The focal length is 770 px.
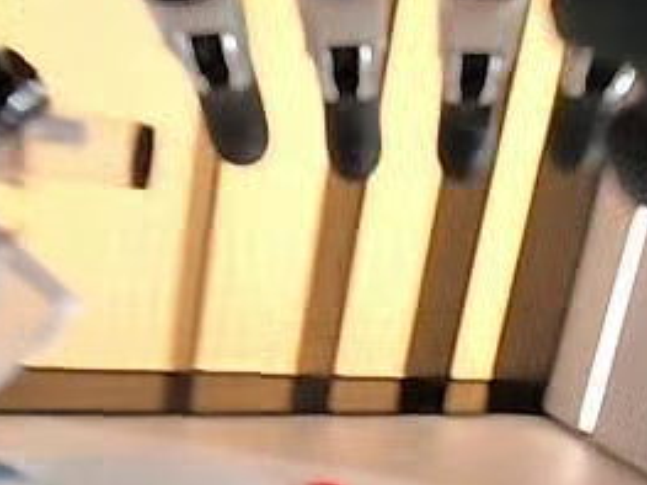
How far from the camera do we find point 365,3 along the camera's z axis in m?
0.161

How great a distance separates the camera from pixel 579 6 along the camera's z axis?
67 mm

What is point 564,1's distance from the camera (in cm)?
6.9

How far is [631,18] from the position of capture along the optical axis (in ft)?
0.202
